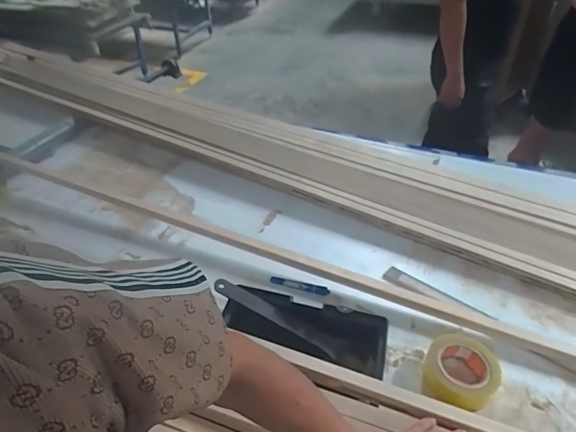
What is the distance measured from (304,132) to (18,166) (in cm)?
89.9

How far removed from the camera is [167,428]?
0.56 meters

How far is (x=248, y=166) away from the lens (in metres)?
1.22

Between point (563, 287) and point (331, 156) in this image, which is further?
point (331, 156)

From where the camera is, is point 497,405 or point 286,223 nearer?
point 497,405

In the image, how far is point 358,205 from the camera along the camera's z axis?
3.537 ft

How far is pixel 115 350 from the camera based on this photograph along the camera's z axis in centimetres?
23.3

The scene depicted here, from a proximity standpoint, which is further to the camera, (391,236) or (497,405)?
(391,236)

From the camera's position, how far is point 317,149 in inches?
49.04

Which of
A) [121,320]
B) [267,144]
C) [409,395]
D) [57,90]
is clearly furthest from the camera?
[57,90]

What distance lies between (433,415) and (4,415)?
0.58m

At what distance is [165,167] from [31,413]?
1.22 meters

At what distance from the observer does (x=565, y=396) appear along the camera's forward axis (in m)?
0.74

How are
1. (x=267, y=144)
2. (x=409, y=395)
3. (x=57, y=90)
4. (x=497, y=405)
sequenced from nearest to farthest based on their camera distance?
1. (x=409, y=395)
2. (x=497, y=405)
3. (x=267, y=144)
4. (x=57, y=90)

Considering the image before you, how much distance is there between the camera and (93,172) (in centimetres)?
129.4

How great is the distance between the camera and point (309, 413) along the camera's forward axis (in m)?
0.44

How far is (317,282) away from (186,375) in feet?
2.07

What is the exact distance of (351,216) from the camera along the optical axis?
1.07 meters

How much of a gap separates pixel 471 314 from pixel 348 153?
1.915 feet

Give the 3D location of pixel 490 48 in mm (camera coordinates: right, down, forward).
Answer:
(804, -667, 1652)

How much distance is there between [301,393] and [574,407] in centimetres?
58.2

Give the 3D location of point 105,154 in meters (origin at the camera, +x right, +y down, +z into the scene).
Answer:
(-0.650, -0.218, 1.408)

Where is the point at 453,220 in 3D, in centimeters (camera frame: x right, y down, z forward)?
(40.9, 1.1, 102.3)
